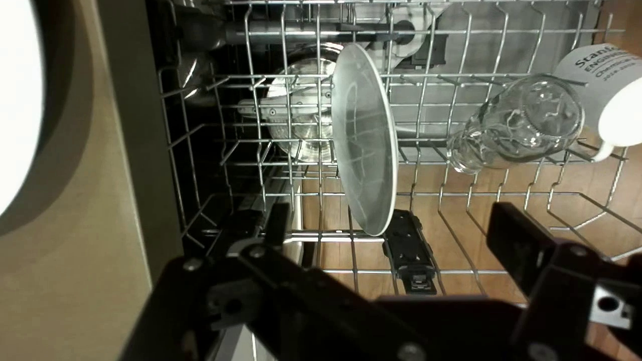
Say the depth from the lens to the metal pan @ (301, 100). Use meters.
0.493 meters.

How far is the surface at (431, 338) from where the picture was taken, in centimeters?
8.2 centimeters.

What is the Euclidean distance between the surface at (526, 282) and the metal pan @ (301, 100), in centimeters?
40.2 centimeters.

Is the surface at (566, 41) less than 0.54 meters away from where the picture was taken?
No.

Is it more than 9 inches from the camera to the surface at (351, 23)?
Yes.

